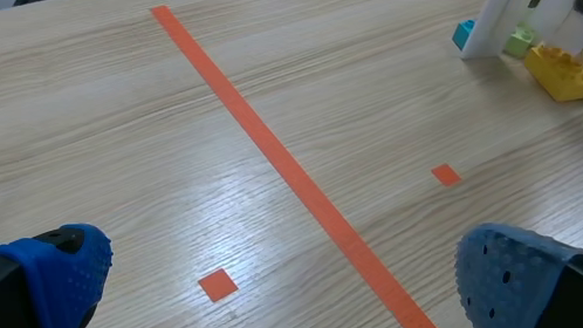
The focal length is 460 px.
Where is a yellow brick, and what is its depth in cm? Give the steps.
Location: (560, 73)
Edges: (545, 87), (571, 57)
Apparent size = sqrt((571 - 545)**2 + (87 - 57)**2) = 40 px
True size ~ 3.8 cm
Depth = focal length * true size / apparent size = 460 * 3.8 / 40 = 43.7 cm
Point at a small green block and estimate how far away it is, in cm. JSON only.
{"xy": [518, 46], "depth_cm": 47.1}
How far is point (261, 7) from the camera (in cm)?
49.5
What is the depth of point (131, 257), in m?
0.317
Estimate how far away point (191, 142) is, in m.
0.380
